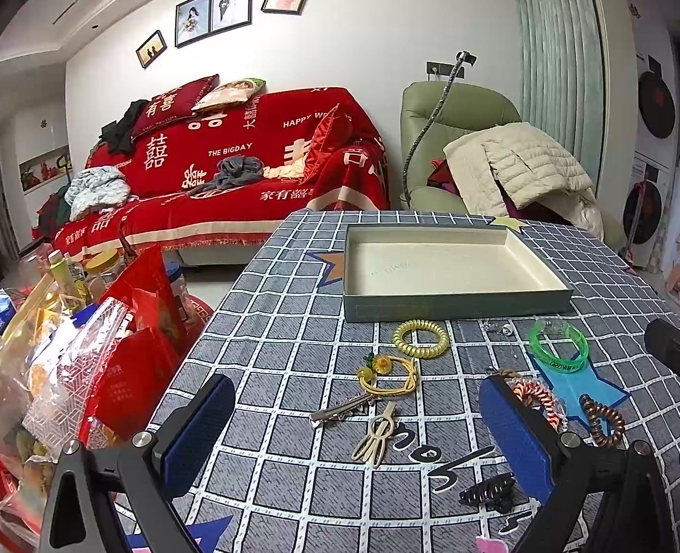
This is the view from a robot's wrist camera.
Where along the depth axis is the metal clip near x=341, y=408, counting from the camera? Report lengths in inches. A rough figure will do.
8 inches

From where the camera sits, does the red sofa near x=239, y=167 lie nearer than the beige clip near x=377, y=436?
no

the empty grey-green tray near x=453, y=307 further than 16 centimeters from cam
yes

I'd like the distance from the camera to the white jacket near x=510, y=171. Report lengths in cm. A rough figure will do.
73 centimeters

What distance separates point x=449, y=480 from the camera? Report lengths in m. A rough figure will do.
0.15 meters

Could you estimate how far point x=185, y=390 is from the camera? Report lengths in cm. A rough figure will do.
23 centimeters

